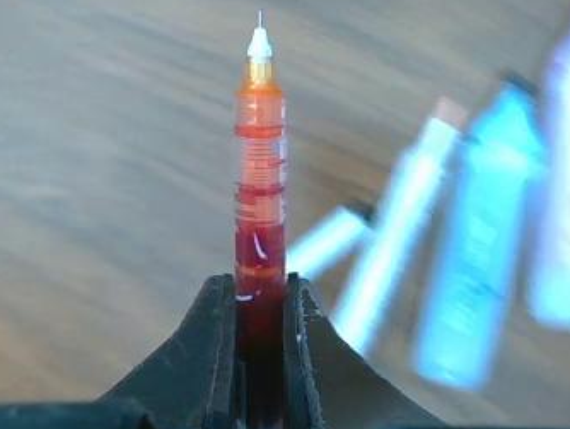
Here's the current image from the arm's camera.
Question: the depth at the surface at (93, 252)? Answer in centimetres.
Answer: about 24.6 centimetres

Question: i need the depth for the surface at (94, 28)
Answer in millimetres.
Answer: about 236 millimetres

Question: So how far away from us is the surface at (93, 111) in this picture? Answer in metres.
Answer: about 0.240 metres

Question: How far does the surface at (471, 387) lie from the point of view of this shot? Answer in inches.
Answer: about 9.2 inches

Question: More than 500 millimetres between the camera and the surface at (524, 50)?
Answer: nope

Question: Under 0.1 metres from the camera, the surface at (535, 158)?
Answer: nope

